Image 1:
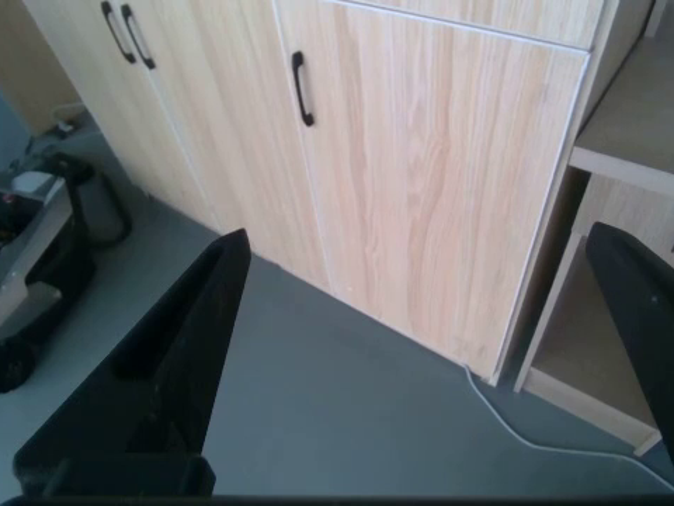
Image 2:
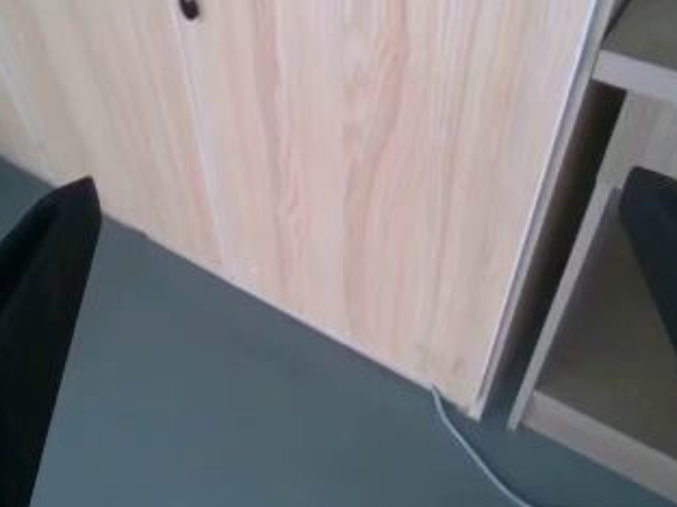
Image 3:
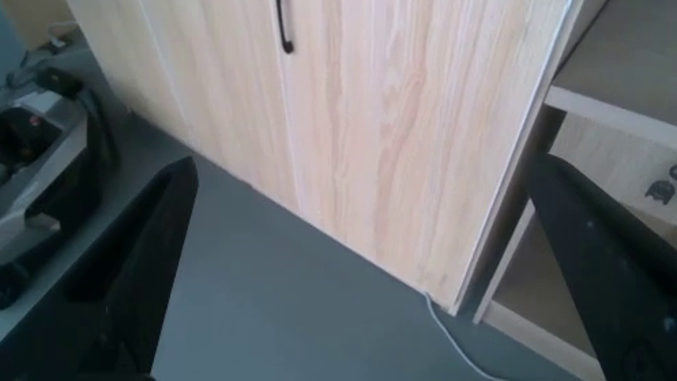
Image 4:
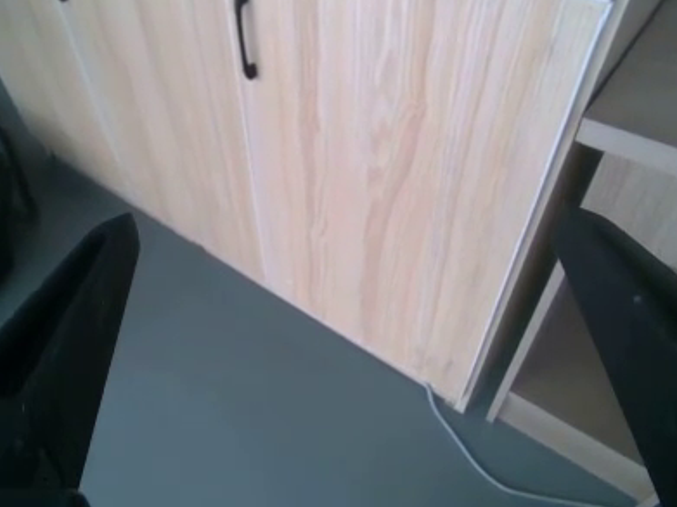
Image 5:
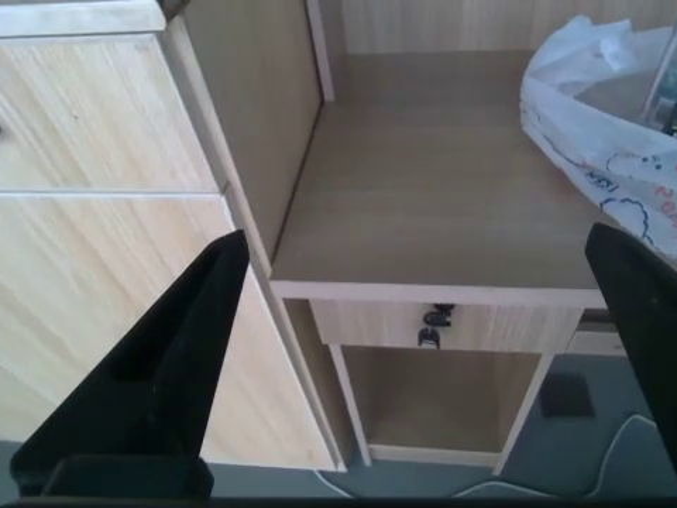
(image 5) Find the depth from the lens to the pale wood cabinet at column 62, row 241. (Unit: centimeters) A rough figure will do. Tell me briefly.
About 45 cm from the camera.

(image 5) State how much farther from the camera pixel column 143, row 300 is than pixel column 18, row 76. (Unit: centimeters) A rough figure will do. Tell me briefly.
It's 19 cm deeper.

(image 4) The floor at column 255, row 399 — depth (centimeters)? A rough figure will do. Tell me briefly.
Roughly 104 cm from the viewpoint.

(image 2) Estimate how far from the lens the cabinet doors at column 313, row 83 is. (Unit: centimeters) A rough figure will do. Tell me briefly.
I'd estimate 71 cm.

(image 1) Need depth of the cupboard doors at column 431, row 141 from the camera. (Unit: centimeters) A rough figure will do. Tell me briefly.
It's roughly 63 cm from the lens.

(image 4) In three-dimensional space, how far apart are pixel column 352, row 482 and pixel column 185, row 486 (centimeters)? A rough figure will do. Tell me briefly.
~29 cm

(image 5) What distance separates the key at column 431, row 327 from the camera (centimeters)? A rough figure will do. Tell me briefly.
It's about 47 cm away.

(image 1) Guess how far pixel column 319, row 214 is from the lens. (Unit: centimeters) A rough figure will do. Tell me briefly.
91 cm or so.

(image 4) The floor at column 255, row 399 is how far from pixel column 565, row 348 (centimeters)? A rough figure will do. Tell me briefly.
Estimated: 56 cm.

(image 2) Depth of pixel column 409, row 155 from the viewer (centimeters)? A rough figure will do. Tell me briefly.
It's about 72 cm away.

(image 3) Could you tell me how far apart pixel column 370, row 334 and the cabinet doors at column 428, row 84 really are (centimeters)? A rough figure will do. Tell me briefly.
About 61 cm apart.

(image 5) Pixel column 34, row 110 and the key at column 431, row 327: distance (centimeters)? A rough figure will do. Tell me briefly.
The distance is about 39 cm.

